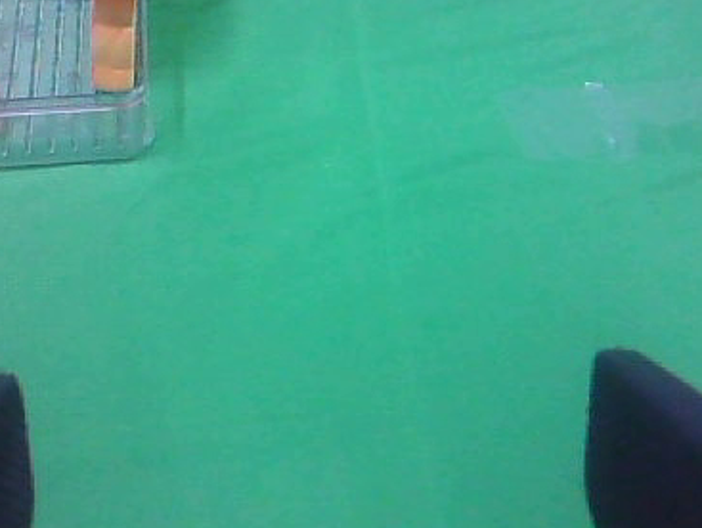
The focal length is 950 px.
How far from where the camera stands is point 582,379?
0.400m

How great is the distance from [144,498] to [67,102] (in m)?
0.181

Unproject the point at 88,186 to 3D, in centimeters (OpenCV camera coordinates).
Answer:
(-12.2, -3.6, 43.7)

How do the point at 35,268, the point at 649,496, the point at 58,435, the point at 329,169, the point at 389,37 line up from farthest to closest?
the point at 389,37 → the point at 329,169 → the point at 35,268 → the point at 58,435 → the point at 649,496

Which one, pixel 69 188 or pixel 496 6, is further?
pixel 496 6

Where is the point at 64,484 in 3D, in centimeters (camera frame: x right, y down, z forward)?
(-10.6, 8.1, 35.9)

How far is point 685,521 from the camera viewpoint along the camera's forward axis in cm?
10.0

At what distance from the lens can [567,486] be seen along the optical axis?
374 millimetres

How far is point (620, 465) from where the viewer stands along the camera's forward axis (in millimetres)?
115

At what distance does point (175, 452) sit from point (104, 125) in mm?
165

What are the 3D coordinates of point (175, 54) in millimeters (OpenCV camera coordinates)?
(-92, -109, 489)

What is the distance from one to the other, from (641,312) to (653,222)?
50 mm

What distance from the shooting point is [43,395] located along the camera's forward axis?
37.8 cm

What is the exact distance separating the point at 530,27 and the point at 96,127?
0.784ft

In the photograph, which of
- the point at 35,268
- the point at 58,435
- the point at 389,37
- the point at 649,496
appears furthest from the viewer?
the point at 389,37

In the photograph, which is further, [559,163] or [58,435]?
[559,163]

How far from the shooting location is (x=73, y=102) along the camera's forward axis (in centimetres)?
42.7

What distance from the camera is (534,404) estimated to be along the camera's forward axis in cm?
39.2

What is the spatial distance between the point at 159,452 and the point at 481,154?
208mm

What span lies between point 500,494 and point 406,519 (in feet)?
0.121

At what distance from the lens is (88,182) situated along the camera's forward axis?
1.438 feet

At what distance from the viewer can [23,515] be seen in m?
0.117

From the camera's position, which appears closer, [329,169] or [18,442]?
[18,442]
